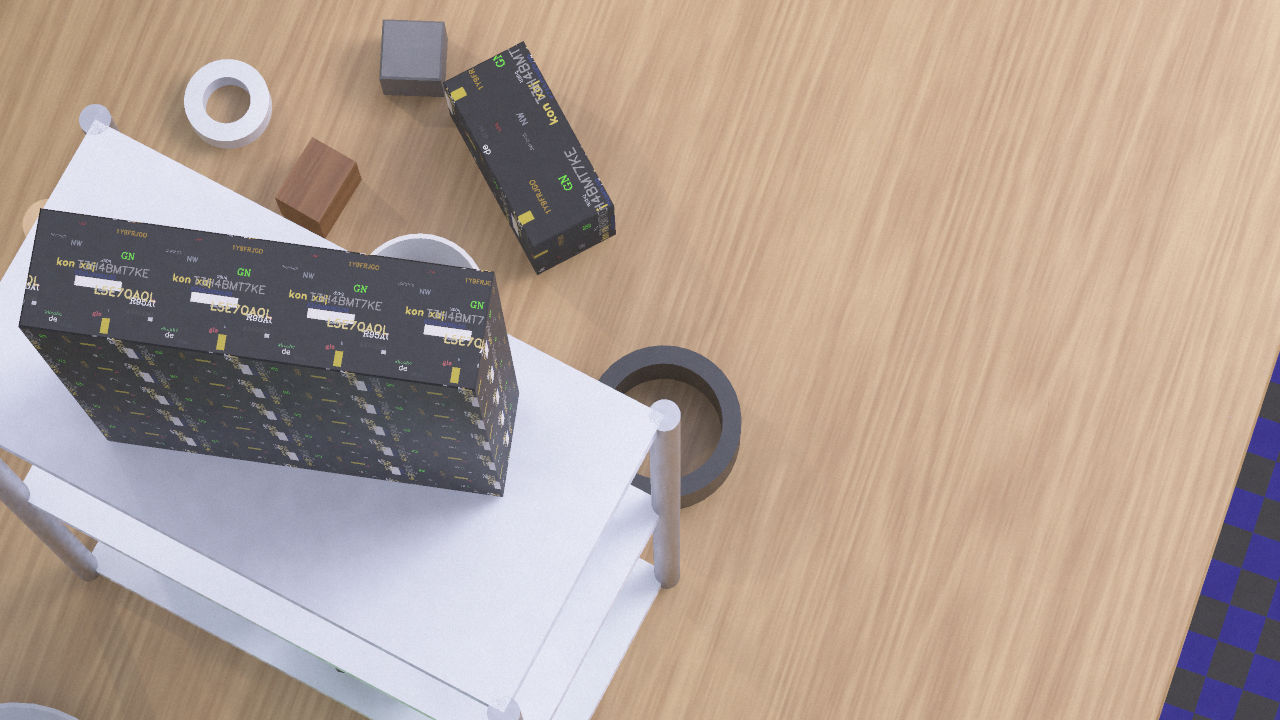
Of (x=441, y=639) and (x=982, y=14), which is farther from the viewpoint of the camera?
(x=982, y=14)

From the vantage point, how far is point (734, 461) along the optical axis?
2427 millimetres

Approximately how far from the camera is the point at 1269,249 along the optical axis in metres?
2.465

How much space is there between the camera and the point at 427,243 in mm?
2369

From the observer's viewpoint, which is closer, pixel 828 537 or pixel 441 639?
pixel 441 639

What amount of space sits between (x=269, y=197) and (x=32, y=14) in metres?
0.206

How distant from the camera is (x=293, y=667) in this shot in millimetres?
2397

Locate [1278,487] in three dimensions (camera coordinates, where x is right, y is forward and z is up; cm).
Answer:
(53.2, 310.7, -10.6)

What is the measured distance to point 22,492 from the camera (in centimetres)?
213.8

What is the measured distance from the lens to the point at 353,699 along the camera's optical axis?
2.393 meters

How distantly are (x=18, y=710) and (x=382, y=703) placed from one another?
0.232m

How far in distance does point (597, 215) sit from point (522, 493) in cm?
53.0

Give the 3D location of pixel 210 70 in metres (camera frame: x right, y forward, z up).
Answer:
(-0.285, 2.478, 0.192)

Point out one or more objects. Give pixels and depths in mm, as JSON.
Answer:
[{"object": "block", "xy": [413, 58], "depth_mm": 2456}]

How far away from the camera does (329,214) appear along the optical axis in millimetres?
2446

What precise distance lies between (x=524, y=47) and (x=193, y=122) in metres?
0.231

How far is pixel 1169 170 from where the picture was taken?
97.52 inches

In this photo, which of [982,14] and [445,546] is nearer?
[445,546]
